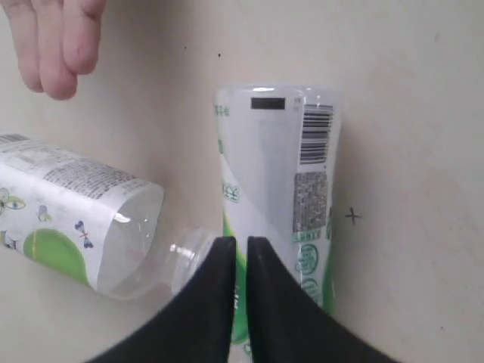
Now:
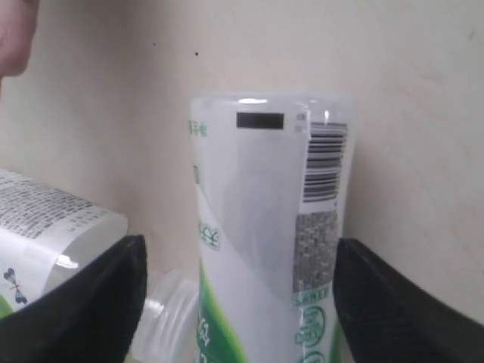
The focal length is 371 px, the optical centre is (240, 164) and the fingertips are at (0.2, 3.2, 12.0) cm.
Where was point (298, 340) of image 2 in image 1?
[297, 269]
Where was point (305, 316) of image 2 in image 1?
[302, 251]
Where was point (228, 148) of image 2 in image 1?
[245, 124]
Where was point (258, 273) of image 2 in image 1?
[267, 218]
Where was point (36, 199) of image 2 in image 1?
[94, 171]
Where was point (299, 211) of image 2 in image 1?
[296, 170]
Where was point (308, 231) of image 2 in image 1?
[304, 186]
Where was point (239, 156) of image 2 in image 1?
[253, 130]
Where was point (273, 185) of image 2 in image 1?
[277, 151]
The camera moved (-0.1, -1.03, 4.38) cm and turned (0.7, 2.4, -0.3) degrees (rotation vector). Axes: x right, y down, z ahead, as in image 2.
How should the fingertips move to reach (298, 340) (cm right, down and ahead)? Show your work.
Same point in image 1: (297, 269)
Lens distortion: small
Without the rotation = (297, 269) rotated by (-0.7, -2.4, 0.3) degrees = (281, 274)
Shift in y = 274 - 340 = -66 px
Pixels from centre = 274 - 164 = 110 px
Depth = (focal length × move down - pixels from centre × move ahead) / shift = (371 × (-1.03) - 110 × 4.38) / (-66) = (-382.13 - 481.8) / (-66) = -863.93 / (-66) = 13.1 cm
Right of the camera = (x - centre x) × depth / focal length = (298 - 240) × 13.1 / 371 = 2.0 cm
Down from the camera = (y - centre y) × depth / focal length = (340 - 164) × 13.1 / 371 = 6.2 cm
Offset = (right, down, depth) - fingertips = (2.0, 6.2, 13.1) - (0.2, 3.2, 12.0) = (1.8, 3.0, 1.1) cm
Would closing now pinch that exact spot? no
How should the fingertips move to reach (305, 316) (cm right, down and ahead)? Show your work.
Same point in image 1: (302, 251)
Lens distortion: small
Without the rotation = (302, 251) rotated by (-0.7, -2.4, 0.3) degrees = (286, 256)
Shift in y = 256 - 316 = -60 px
Pixels from centre = 256 - 164 = 92 px
Depth = (focal length × move down - pixels from centre × move ahead) / shift = (371 × (-1.03) - 92 × 4.38) / (-60) = (-382.13 - 402.96) / (-60) = -785.09 / (-60) = 13.1 cm
Right of the camera = (x - centre x) × depth / focal length = (305 - 240) × 13.1 / 371 = 2.3 cm
Down from the camera = (y - centre y) × depth / focal length = (316 - 164) × 13.1 / 371 = 5.4 cm
Offset = (right, down, depth) - fingertips = (2.3, 5.4, 13.1) - (0.2, 3.2, 12.0) = (2.1, 2.2, 1.1) cm
Would closing now pinch that exact spot? no
